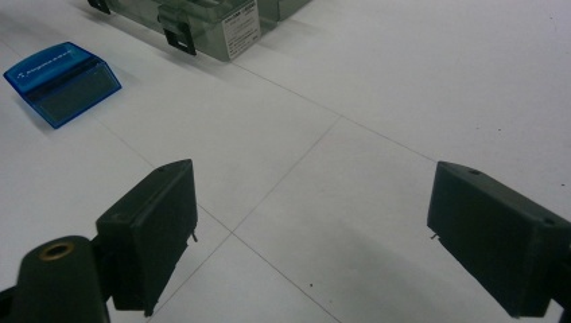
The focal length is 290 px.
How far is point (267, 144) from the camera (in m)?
0.169
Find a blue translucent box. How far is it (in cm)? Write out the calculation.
Location: (62, 78)
Opposite edges: (27, 102), (97, 58)
Size in pixels = √((97 - 27)² + (102 - 58)²) = 83 px
Actual size ≈ 4.9 cm
Distance from the camera = focal length · actual size / size in pixels = 290 · 4.9 / 83 = 17.1 cm
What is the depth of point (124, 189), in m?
0.157
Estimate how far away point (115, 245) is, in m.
0.062
